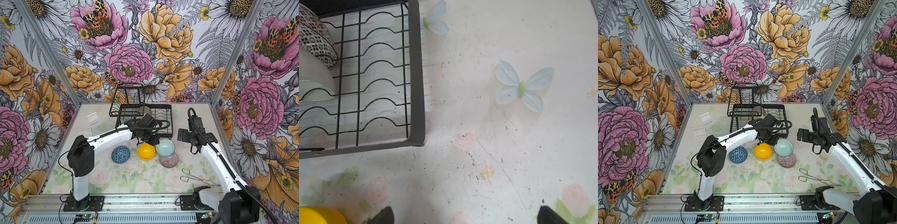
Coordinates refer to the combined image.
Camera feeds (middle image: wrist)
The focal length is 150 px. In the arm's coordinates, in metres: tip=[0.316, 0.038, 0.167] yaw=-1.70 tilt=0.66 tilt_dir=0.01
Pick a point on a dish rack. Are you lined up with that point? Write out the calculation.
Dish rack: pixel (416, 82)
Going straight down, the gripper lands at: (474, 181)
Gap right in the picture: about -0.089 m
Gap up in the picture: about 0.146 m
Picture right, in the arm's axes = (cos(yaw), sin(yaw)) = (cos(-1.70), sin(-1.70)) = (-0.129, -0.992)
Picture up, in the arm's axes = (-sin(yaw), cos(yaw)) = (0.992, -0.129)
Move = gap right * picture right + gap up * picture up = -0.089 * (-0.129, -0.992) + 0.146 * (0.992, -0.129) = (0.156, 0.069) m
New position = tip + move = (0.316, 0.038) + (0.156, 0.069) = (0.472, 0.107) m
Length of the move = sqrt(0.156^2 + 0.069^2) = 0.171 m
Lined up (within 0.02 m)? 0.171 >= 0.02, so no
